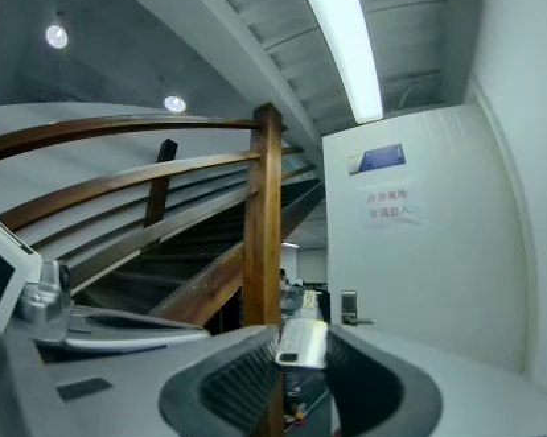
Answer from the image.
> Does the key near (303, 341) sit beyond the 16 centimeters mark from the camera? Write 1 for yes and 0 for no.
0
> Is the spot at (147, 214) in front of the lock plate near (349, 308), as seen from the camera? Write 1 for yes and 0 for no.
0
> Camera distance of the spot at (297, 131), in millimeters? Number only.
1519
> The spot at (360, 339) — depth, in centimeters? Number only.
7.4
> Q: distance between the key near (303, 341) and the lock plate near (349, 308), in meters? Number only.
0.850
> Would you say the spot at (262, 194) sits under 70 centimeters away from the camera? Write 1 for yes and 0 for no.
0
